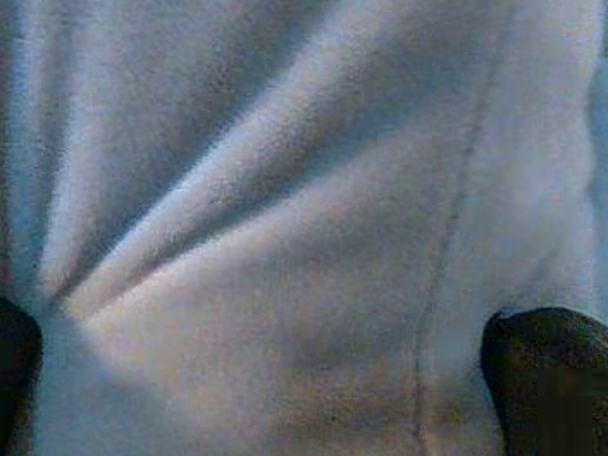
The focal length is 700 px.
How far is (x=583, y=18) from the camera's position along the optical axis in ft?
0.283

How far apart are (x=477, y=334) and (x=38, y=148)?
0.060 m

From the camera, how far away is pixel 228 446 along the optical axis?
83 millimetres

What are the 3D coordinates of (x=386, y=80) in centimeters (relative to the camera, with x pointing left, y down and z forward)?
(-0.9, -1.6, 7.8)

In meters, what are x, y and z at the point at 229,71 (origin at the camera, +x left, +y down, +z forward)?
(0.008, -0.017, 0.079)

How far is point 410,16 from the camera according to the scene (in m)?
0.077

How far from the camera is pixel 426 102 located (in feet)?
0.263

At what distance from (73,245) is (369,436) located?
45 mm

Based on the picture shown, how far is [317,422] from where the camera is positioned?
8.5 cm

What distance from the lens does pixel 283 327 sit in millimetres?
83

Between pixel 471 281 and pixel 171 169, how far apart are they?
0.128 feet

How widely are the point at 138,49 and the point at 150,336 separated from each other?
35mm

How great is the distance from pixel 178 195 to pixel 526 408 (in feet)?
0.164

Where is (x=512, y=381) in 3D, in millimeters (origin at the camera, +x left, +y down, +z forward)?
(-26, 20, 91)

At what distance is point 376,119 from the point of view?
0.261 ft

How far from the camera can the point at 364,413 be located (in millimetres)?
86

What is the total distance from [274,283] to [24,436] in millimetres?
38

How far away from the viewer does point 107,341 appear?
87mm
